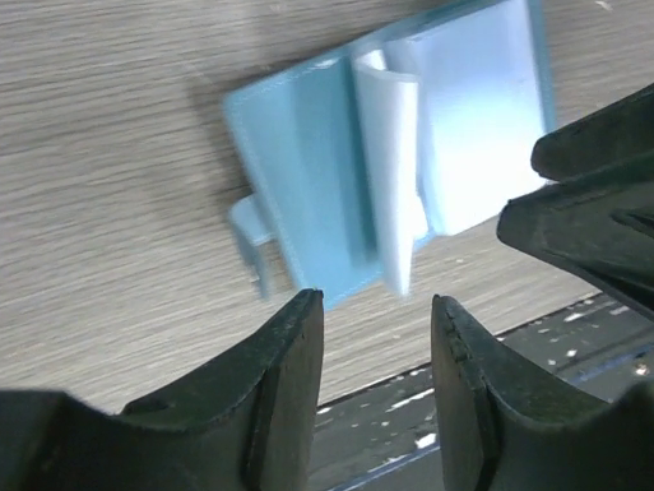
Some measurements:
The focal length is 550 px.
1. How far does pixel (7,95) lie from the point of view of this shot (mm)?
197 millimeters
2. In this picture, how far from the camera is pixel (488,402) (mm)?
72 millimeters
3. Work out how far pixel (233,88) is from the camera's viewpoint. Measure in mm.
221 millimeters
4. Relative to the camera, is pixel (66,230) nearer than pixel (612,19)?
yes
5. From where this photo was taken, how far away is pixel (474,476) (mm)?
75 millimeters
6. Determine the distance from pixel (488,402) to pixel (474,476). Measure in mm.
11 millimeters
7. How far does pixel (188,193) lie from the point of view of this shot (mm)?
230 millimeters
